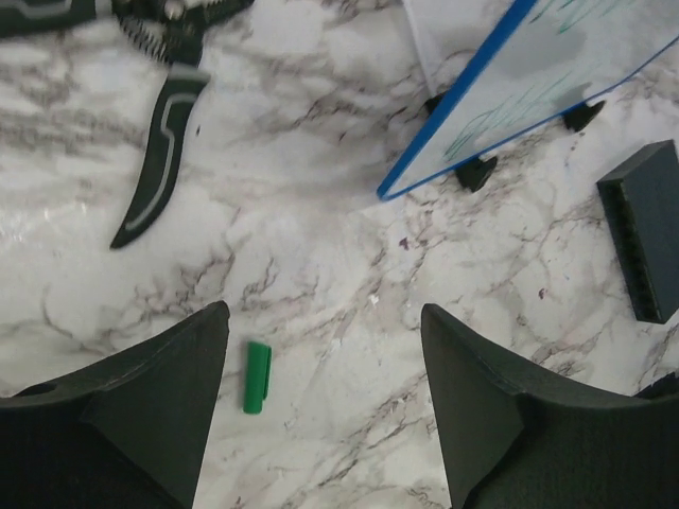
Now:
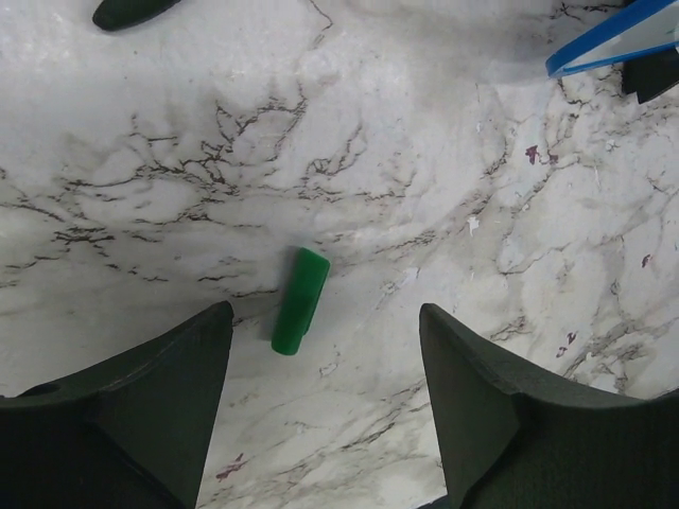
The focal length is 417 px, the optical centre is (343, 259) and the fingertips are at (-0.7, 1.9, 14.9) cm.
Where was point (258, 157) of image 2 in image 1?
[211, 292]
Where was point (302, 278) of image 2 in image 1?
[254, 359]
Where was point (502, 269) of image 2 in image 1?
[410, 326]
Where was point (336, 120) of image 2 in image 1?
[256, 259]
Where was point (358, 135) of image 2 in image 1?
[272, 264]
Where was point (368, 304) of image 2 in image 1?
[309, 371]
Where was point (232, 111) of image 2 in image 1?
[190, 271]
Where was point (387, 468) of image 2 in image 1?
[363, 499]
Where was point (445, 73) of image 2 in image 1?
[321, 214]
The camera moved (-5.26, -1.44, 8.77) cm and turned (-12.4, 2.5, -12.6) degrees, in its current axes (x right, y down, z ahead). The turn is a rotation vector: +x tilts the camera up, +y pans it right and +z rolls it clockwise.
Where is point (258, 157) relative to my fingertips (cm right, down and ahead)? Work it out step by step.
Same point in image 1: (211, 292)
Lens distortion: small
Corrected for the turn = (211, 292) rotated by (12.4, -2.5, 12.6) degrees = (195, 169)
Disparity in x = 195 - 258 = -63 px
Pixels from centre = 195 - 343 = -148 px
Depth = (focal length * move right - pixels from centre * move ahead) / disparity = (417 * (-5.26) - (-148) * 8.77) / (-63) = (-2193.42 - (-1297.96)) / (-63) = -895.46 / (-63) = 14.2 cm
Right of the camera = (x - centre x) * depth / focal length = (258 - 343) * 14.2 / 417 = -2.9 cm
Down from the camera = (y - centre y) * depth / focal length = (157 - 259) * 14.2 / 417 = -3.5 cm
Offset = (right, down, depth) - fingertips = (-2.9, -3.5, 14.2) - (-0.7, 1.9, 14.9) = (-2.2, -5.4, -0.7) cm
Would closing now pinch that exact spot? no
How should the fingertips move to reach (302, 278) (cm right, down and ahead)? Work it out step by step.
Same point in image 1: (254, 359)
Lens distortion: small
Corrected for the turn = (254, 359) rotated by (12.4, -2.5, 12.6) degrees = (227, 245)
Disparity in x = 227 - 302 = -75 px
Pixels from centre = 227 - 343 = -116 px
Depth = (focal length * move right - pixels from centre * move ahead) / disparity = (417 * (-5.26) - (-116) * 8.77) / (-75) = (-2193.42 - (-1017.32)) / (-75) = -1176.1 / (-75) = 15.7 cm
Right of the camera = (x - centre x) * depth / focal length = (302 - 343) * 15.7 / 417 = -1.5 cm
Down from the camera = (y - centre y) * depth / focal length = (278 - 259) * 15.7 / 417 = 0.7 cm
Offset = (right, down, depth) - fingertips = (-1.5, 0.7, 15.7) - (-0.7, 1.9, 14.9) = (-0.8, -1.2, 0.8) cm
Would closing now pinch that exact spot? maybe
